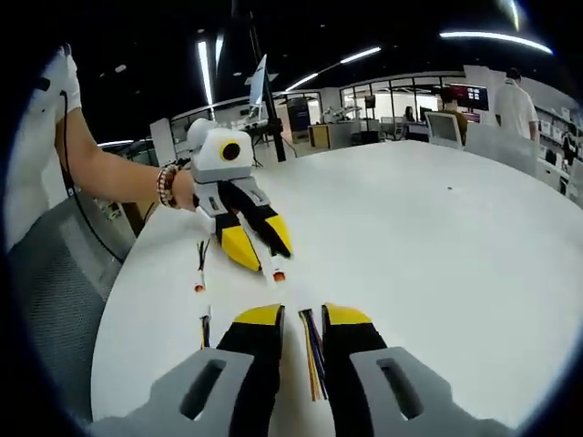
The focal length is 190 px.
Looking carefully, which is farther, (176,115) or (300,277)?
(176,115)

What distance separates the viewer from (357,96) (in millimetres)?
5166

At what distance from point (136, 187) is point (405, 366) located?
0.370 meters

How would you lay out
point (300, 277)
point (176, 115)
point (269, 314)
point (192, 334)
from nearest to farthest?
point (269, 314) < point (192, 334) < point (300, 277) < point (176, 115)

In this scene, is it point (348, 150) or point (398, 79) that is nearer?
point (348, 150)

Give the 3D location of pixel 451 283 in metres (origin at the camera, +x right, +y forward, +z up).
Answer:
(0.135, 0.124, -0.054)

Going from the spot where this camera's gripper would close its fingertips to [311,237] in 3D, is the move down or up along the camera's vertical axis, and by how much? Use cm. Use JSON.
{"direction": "up", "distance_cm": 3.8}

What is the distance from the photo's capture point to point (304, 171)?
49.0 cm

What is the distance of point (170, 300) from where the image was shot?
0.157 m

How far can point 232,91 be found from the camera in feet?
15.153

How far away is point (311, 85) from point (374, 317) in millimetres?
6695

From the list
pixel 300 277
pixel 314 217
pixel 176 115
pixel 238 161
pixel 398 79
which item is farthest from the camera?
pixel 176 115

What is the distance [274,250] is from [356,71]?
6.225 m

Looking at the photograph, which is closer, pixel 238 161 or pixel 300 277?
pixel 300 277

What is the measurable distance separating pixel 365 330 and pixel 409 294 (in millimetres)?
78

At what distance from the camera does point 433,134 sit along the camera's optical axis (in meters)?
1.688

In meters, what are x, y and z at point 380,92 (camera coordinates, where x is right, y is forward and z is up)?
(2.447, 4.442, 3.901)

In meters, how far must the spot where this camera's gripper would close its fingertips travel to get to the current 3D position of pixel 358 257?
0.075

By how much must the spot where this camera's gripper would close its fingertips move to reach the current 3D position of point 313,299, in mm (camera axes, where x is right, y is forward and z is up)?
(1, 20, -7)

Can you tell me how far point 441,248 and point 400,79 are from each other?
6141 mm

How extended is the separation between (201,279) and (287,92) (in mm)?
6448

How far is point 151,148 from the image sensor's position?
14.674 feet

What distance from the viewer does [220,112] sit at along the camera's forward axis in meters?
4.972

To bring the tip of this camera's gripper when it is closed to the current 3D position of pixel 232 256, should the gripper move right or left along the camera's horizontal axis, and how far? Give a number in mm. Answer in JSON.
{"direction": "left", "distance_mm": 75}

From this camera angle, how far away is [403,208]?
0.251 meters

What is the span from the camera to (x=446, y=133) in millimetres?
1462

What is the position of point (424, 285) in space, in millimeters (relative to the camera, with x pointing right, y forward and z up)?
(108, 133, -54)
